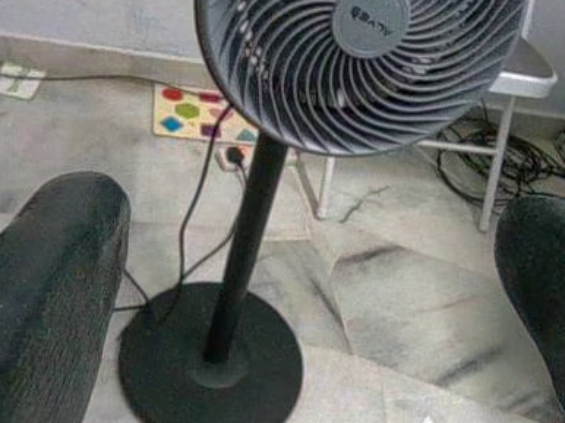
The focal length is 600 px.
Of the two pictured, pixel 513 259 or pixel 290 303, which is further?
pixel 290 303

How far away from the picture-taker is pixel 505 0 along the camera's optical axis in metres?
0.454

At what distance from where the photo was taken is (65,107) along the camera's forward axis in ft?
4.155

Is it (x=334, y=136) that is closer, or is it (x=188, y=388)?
(x=334, y=136)

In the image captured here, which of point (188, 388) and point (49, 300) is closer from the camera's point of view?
point (49, 300)

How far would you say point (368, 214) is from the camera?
50.35 inches

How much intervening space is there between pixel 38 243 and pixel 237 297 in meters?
0.770

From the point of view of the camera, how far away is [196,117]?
1.361m

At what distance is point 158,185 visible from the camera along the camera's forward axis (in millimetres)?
1195

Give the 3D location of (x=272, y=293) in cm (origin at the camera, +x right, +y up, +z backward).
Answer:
(-1.7, -14.6, -107.7)

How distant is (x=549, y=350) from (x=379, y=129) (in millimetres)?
430

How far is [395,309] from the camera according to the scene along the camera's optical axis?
1.126 meters

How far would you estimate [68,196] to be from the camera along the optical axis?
8.8 centimetres

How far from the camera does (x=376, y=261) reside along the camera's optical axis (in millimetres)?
1197

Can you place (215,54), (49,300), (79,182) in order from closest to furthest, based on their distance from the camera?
(49,300) < (79,182) < (215,54)

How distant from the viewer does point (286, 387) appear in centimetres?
94.2

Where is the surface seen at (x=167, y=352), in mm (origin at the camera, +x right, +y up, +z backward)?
(-176, -215, -927)

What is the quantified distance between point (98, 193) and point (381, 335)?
103.2 cm

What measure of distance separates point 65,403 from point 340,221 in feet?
3.860

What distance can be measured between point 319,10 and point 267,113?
0.095 m

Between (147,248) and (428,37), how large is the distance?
0.748 meters

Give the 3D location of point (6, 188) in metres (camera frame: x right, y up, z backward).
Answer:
(-0.505, 0.043, -1.085)

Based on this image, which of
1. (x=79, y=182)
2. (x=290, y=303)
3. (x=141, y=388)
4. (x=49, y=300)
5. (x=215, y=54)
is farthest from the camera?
(x=290, y=303)
